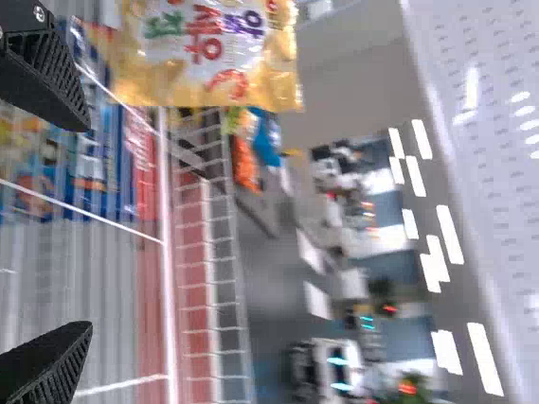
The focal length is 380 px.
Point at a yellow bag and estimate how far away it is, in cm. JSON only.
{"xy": [180, 52], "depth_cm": 45.8}
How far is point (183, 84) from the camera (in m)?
0.46
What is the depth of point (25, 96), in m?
0.12
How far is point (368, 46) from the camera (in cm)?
182.6
